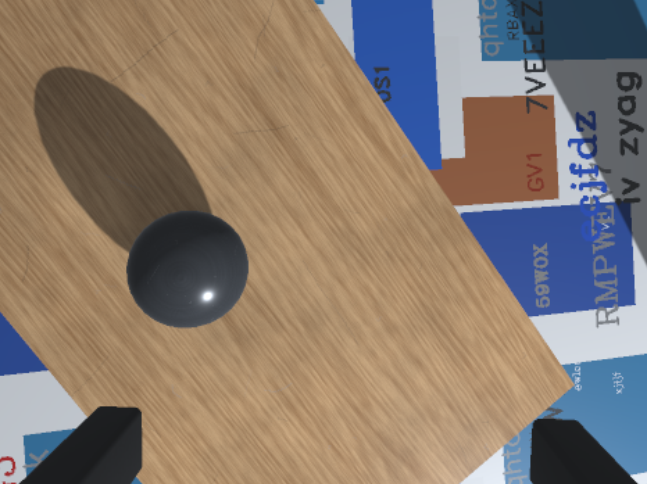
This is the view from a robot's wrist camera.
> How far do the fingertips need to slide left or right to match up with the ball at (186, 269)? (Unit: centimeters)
left: 6.8 centimeters
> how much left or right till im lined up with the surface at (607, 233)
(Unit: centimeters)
right: 17.9 centimeters
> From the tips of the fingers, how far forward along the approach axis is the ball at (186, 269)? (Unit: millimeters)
about 104 millimeters
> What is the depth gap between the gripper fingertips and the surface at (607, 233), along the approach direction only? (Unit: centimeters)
about 21.1 centimeters
